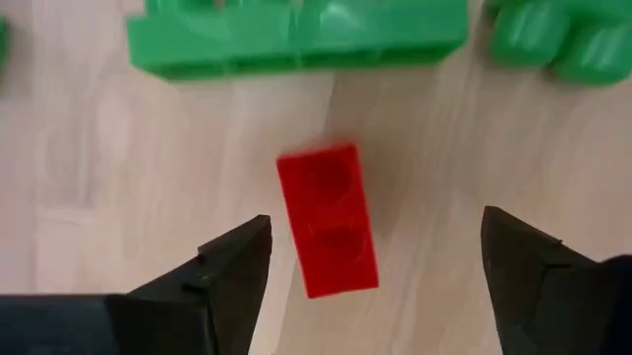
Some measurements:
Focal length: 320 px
width (the red block at (321,174)): 3.3 cm.
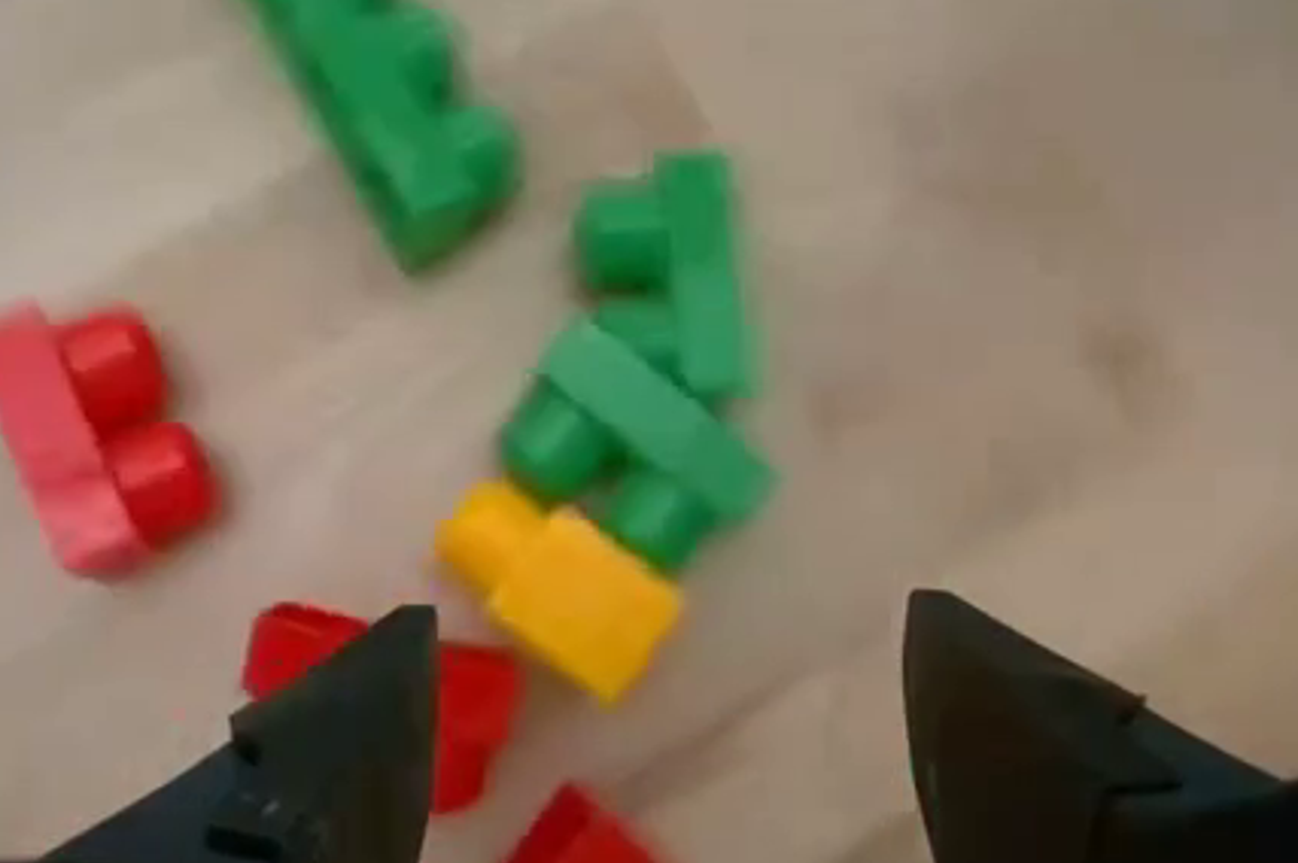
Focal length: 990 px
width (the yellow block at (579,600)): 3.3 cm.
